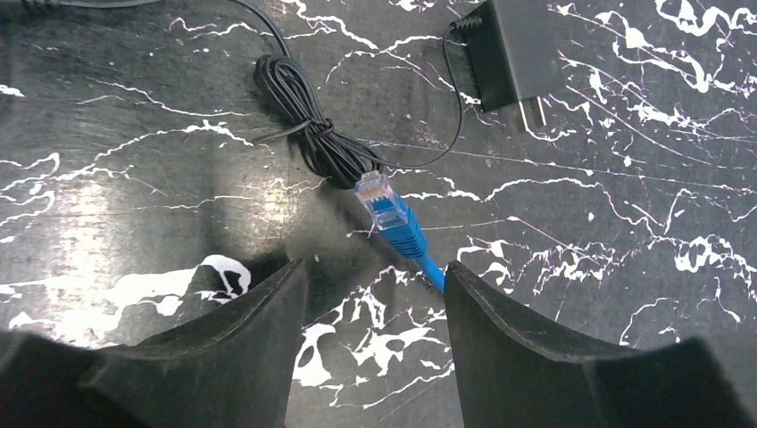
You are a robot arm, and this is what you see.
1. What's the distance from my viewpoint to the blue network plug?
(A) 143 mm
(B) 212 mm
A
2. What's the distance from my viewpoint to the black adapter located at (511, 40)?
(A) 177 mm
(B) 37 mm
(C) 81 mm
A
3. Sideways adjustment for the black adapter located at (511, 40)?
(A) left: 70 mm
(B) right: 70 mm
B
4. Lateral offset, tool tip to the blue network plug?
right: 13 mm
